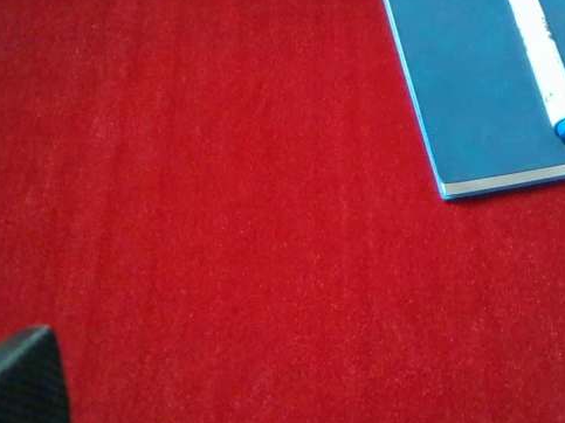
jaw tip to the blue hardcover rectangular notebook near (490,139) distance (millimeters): 284
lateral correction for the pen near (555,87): right
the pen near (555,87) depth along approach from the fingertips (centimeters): 27
